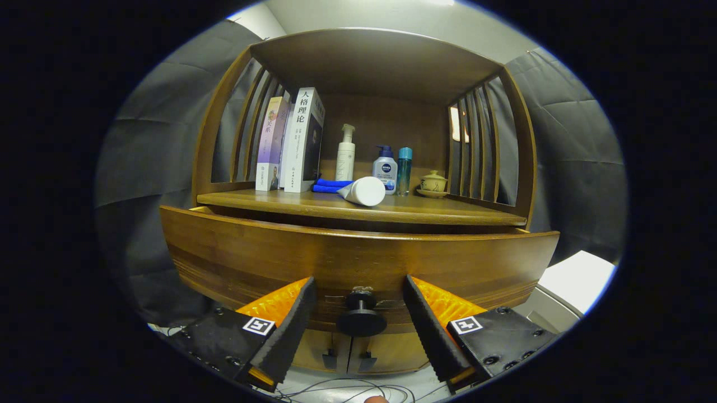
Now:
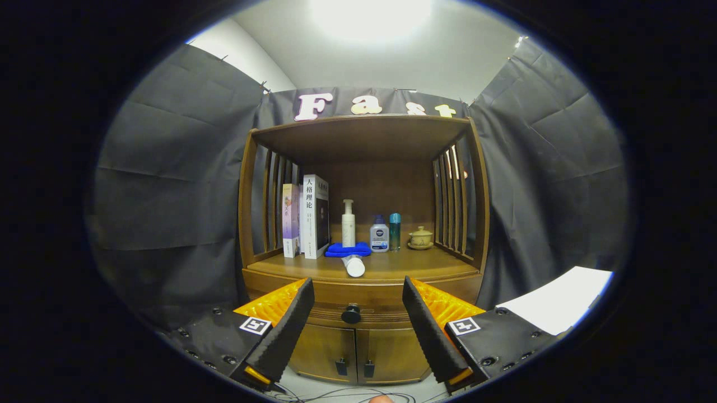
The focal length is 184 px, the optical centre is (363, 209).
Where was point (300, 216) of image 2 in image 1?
[286, 134]
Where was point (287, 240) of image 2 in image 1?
[262, 166]
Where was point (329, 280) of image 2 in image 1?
[321, 211]
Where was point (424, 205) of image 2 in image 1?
[435, 152]
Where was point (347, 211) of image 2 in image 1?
[346, 139]
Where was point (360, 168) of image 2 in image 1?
[364, 101]
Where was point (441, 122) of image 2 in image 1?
[473, 55]
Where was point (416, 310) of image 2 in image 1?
on the gripper
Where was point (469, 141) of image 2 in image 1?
[504, 83]
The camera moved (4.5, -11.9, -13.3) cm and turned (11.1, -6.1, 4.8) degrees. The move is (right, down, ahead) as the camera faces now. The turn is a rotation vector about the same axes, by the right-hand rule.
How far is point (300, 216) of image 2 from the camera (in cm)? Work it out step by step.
Same point in image 1: (286, 134)
Lens distortion: too large to triangulate
Depth ≈ 53.5 cm
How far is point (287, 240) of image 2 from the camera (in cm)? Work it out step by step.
Same point in image 1: (262, 166)
Lens distortion: too large to triangulate
Depth ≈ 48.3 cm
